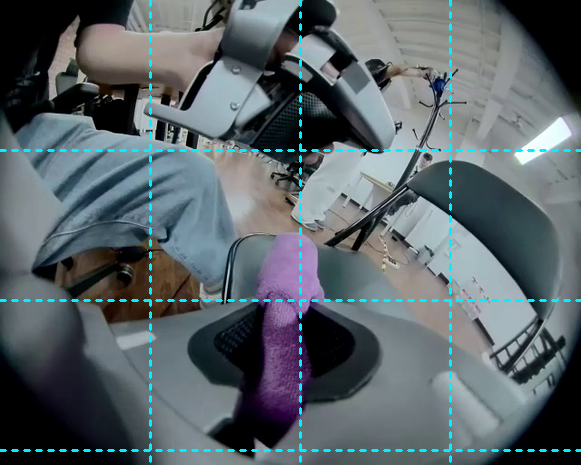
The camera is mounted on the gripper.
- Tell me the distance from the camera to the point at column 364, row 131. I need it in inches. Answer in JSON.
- {"result_in": 3.2}
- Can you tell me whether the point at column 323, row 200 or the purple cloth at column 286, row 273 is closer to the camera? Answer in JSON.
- {"result": "purple cloth at column 286, row 273"}
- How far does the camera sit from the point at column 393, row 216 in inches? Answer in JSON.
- {"result_in": 73.2}
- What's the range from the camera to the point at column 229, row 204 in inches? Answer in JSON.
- {"result_in": 42.0}
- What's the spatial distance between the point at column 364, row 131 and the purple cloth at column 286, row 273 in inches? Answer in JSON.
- {"result_in": 4.7}
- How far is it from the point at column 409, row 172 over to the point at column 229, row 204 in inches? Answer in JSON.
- {"result_in": 54.4}
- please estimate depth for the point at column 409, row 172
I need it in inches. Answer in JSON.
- {"result_in": 28.3}
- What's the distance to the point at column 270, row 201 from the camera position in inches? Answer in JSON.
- {"result_in": 56.4}
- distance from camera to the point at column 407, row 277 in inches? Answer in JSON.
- {"result_in": 48.9}
